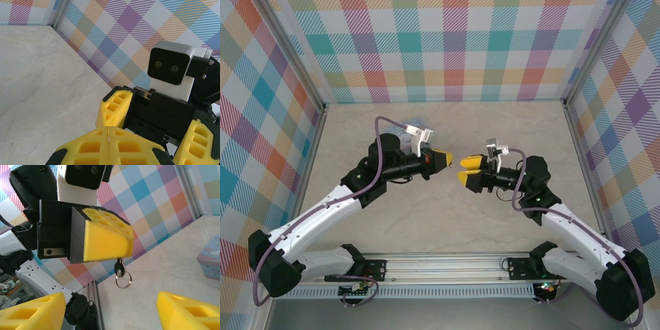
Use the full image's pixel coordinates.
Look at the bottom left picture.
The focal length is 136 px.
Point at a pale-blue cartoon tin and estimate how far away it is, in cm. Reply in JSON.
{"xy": [210, 256], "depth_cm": 38.1}
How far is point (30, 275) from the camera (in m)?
0.430
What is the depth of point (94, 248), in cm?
10.8
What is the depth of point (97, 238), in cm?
10.6
